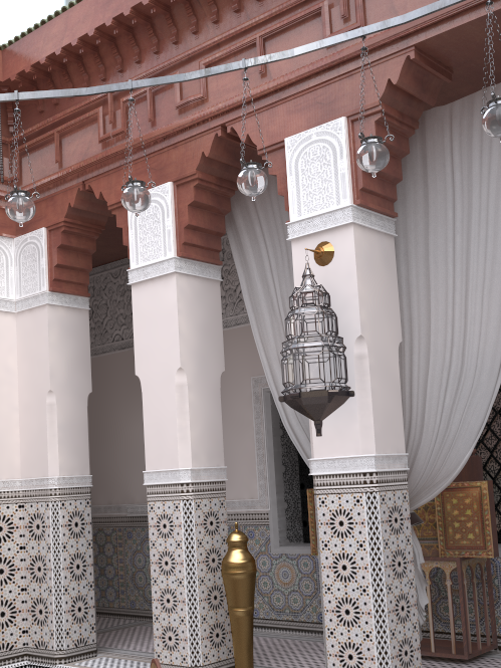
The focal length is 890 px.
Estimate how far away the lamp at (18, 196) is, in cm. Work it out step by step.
Edges: (18, 91), (8, 216)
Physical span ≈ 33.5 cm
Apparent span = √((18 - 8)² + (216 - 91)²) = 125 px
Distance = focal length × physical span / apparent span = 890 × 33.5 / 125 = 238.5 cm
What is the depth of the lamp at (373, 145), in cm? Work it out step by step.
Edges: (364, 37), (359, 167)
Physical span ≈ 31.2 cm
Apparent span = √((364 - 359)² + (167 - 37)²) = 130 px
Distance = focal length × physical span / apparent span = 890 × 31.2 / 130 = 213.6 cm
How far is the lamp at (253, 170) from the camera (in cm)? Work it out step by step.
Edges: (247, 65), (239, 191)
Physical span ≈ 32.2 cm
Apparent span = √((247 - 239)² + (191 - 65)²) = 126 px
Distance = focal length × physical span / apparent span = 890 × 32.2 / 126 = 227.4 cm
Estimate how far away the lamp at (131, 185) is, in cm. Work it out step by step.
Edges: (131, 89), (122, 206)
Physical span ≈ 30.9 cm
Apparent span = √((131 - 122)² + (206 - 89)²) = 117 px
Distance = focal length × physical span / apparent span = 890 × 30.9 / 117 = 235.1 cm
